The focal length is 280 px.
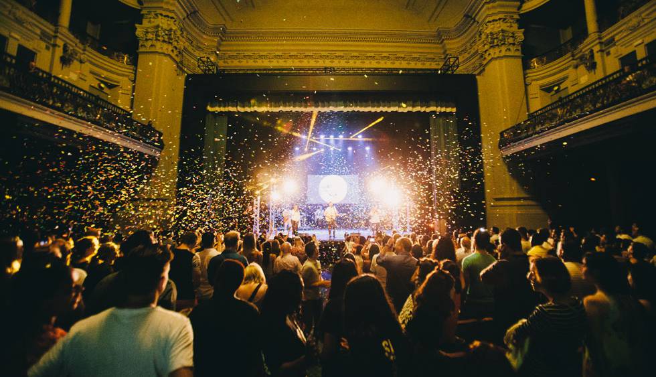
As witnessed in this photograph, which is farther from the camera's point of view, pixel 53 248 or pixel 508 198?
pixel 508 198

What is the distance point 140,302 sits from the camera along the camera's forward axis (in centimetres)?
133

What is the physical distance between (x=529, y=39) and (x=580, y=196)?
25.7 ft

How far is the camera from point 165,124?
1229 centimetres

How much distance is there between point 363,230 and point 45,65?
16626 millimetres

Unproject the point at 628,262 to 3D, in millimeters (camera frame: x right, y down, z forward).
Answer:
(2717, 666, 2561)

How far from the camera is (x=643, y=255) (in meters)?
3.52

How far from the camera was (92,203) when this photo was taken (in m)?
10.9

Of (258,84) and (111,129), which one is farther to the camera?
(258,84)

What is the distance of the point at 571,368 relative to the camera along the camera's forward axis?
1786 mm

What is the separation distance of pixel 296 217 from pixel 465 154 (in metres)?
9.21

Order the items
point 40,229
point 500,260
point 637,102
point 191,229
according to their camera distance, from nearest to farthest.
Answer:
point 500,260 → point 637,102 → point 40,229 → point 191,229

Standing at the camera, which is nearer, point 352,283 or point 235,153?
point 352,283

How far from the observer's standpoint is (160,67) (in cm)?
1221

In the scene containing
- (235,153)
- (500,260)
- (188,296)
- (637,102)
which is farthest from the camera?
(235,153)

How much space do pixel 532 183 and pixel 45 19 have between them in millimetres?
20426

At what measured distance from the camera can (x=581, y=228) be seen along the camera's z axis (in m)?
12.1

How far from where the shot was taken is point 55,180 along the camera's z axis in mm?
9891

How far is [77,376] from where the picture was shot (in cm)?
121

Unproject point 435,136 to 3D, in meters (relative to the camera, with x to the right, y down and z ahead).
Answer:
(5.06, -2.43, 13.34)

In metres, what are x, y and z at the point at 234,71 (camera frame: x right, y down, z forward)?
(-4.97, -6.23, 15.05)

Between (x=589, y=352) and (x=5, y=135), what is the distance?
40.3 ft

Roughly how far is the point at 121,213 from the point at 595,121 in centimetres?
1655
